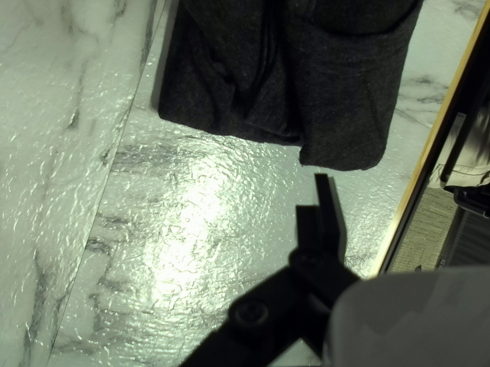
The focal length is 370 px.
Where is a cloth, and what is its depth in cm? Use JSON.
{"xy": [272, 81], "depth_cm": 23.6}
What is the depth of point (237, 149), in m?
0.302
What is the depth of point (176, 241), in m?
0.297
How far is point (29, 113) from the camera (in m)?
0.220
